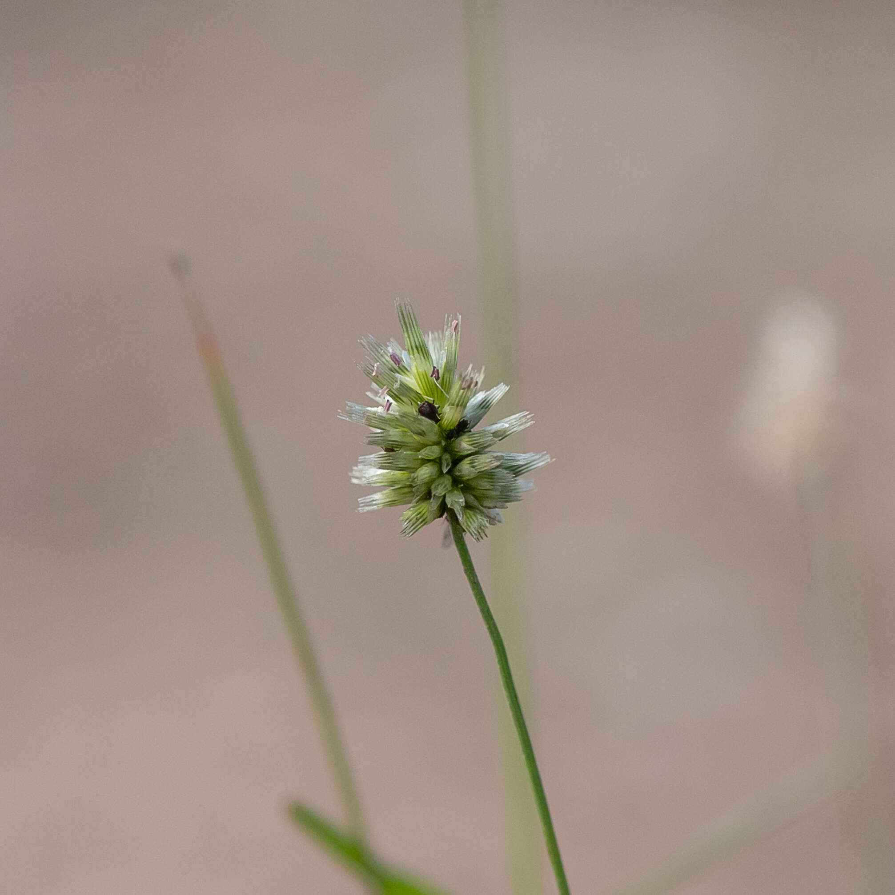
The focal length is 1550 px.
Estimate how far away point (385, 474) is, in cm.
6.4
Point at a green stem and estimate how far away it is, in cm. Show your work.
Location: (273, 552)
Opposite edges: (179, 257), (363, 843)
Size in pixels = sqrt((363 - 179)^2 + (843 - 257)^2) = 614 px
Real size ≈ 3.4 cm
Distance from the camera = focal length * real size / size in pixels = 1550 * 3.4 / 614 = 8.6 cm
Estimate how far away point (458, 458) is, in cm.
6.4
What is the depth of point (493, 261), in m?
0.100
